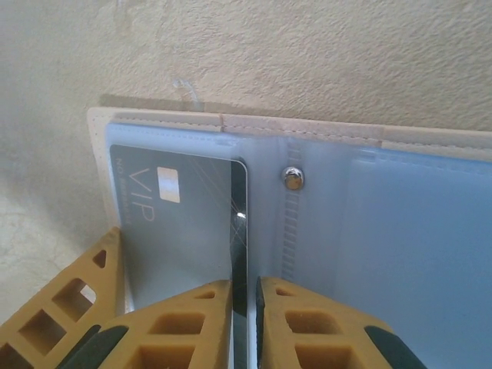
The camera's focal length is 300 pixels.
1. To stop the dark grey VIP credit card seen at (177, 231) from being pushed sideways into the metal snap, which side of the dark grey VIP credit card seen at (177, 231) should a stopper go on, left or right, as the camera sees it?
right
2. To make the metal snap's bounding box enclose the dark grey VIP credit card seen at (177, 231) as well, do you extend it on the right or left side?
left
